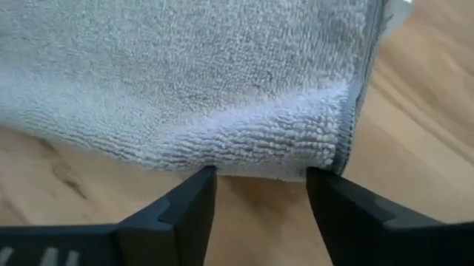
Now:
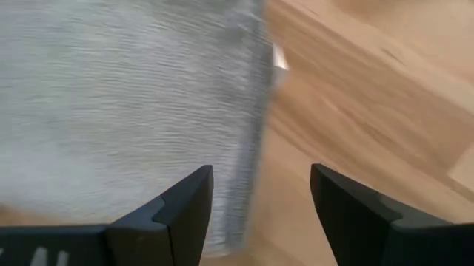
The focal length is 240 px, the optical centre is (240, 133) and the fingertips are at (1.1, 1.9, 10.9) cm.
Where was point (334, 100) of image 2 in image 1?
[458, 60]
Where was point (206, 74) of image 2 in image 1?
[310, 10]
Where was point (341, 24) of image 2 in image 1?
out of view
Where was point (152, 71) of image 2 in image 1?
[244, 5]
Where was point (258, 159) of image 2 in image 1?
[357, 116]
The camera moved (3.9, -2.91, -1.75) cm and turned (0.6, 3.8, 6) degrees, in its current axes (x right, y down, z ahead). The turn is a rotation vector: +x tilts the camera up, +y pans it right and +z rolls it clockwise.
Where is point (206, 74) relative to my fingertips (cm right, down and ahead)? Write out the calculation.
In image 1: (310, 10)
Lens distortion: small
Without the rotation = (310, 10) rotated by (-0.6, -3.8, -6) degrees = (280, 9)
Shift in x = 280 − 206 = 74 px
Pixels from centre = 280 − 240 = 40 px
Depth = (focal length × move right − pixels from centre × move ahead) / shift = (240 × 3.9 − 40 × (-1.75)) / 74 = (936 − (-70)) / 74 = 1006 / 74 = 13.6 cm
Right of the camera = (x − centre x) × depth / focal length = (206 − 240) × 13.6 / 240 = -1.9 cm
Down from the camera = (y − centre y) × depth / focal length = (74 − 133) × 13.6 / 240 = -3.3 cm
Offset = (right, down, depth) − fingertips = (-1.9, -3.3, 13.6) − (1.1, 1.9, 10.9) = (-3.0, -5.2, 2.7) cm
Is that point where the fingertips would close? no
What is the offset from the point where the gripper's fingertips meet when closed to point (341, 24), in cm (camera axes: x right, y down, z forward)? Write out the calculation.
In image 1: out of view, so can't triangulate
Estimated depth ≈ 13.1 cm
Right of the camera = (x − centre x) × depth / focal length = (341 − 240) × 13.1 / 240 = 5.5 cm
Down from the camera = (y − centre y) × depth / focal length = (24 − 133) × 13.1 / 240 = -5.9 cm
Offset = (right, down, depth) − fingertips = (5.5, -5.9, 13.1) − (1.1, 1.9, 10.9) = (4.4, -7.8, 2.2) cm
Is that point where the fingertips would close? no
